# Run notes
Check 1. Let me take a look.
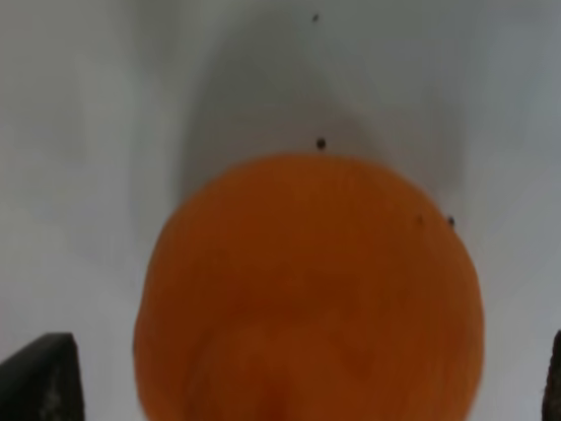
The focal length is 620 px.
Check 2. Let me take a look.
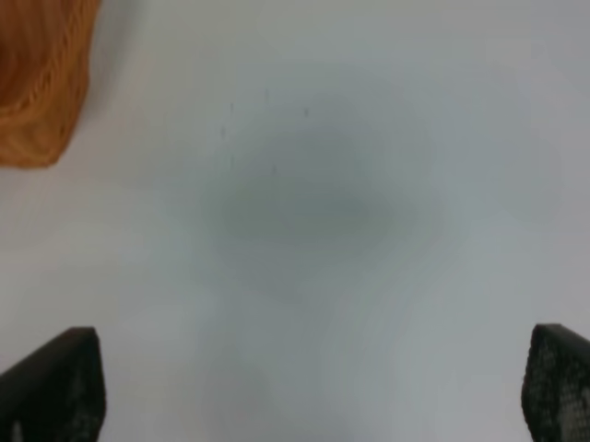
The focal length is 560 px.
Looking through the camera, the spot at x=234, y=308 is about 39.6 centimetres away.
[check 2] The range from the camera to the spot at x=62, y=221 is 43.0 centimetres.
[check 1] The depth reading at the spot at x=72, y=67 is 16.7 centimetres.
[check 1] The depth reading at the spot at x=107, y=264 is 18.1 centimetres.
